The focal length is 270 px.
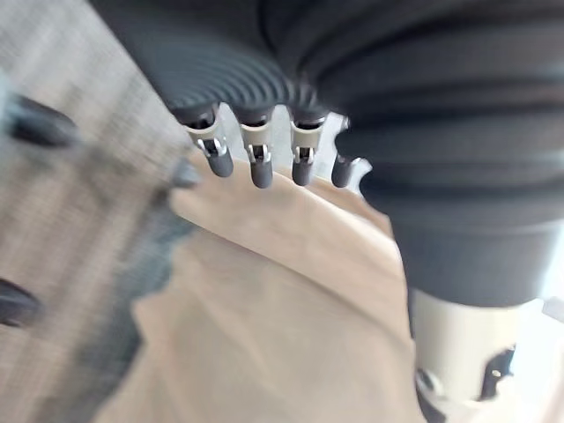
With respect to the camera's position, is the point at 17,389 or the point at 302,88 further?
the point at 17,389

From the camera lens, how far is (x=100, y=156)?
49.0 cm

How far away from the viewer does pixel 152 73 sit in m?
0.08

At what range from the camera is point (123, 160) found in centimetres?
51.4

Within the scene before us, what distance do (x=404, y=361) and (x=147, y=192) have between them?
21.84 inches

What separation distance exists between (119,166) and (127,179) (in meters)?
0.03

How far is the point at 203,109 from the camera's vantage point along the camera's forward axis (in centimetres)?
10.7

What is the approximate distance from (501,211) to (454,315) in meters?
0.03

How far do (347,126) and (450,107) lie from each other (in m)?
0.02

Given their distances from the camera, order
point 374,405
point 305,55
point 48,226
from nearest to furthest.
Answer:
1. point 305,55
2. point 374,405
3. point 48,226

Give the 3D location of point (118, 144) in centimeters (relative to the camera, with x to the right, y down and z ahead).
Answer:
(-32.0, -14.1, 50.3)

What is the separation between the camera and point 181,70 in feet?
0.24

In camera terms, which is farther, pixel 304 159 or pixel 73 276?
pixel 73 276

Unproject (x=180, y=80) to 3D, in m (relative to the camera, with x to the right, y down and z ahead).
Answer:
(-0.032, -0.041, 0.078)

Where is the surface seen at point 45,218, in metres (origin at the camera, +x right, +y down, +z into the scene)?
(-0.423, -0.004, 0.464)

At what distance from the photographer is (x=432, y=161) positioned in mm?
49

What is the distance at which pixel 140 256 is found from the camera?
0.57 m

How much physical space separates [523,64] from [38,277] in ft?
2.17

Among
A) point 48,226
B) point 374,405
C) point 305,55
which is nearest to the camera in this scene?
point 305,55

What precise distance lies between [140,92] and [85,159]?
15.8cm

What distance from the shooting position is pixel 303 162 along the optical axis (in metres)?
0.18

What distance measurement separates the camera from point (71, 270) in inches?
19.84

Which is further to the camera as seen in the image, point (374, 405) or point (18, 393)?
point (18, 393)
